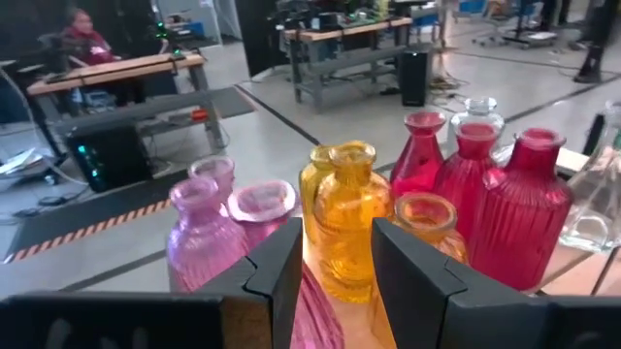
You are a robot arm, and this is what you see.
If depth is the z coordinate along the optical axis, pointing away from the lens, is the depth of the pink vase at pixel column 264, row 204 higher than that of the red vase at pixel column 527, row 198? no
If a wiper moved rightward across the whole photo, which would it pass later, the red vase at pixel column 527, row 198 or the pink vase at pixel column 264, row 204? the red vase
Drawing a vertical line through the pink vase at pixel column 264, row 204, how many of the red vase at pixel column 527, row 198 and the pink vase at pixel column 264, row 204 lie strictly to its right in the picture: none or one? one
